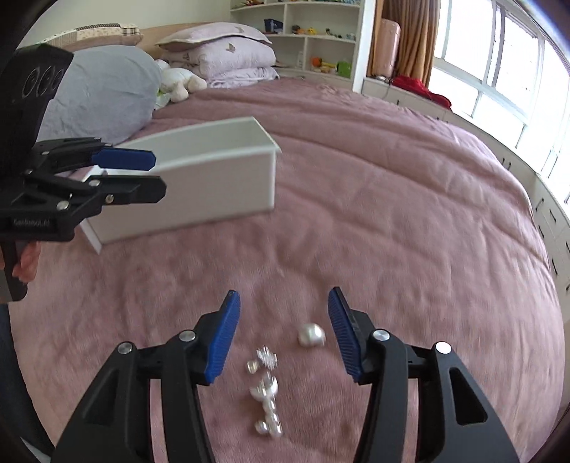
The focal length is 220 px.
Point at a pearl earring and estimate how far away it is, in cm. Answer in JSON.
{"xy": [312, 335], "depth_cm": 18.5}
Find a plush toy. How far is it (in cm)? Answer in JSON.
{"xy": [178, 80], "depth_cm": 72.8}
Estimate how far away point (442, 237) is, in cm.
28.3
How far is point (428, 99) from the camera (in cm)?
116.8
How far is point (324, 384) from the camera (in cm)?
15.9
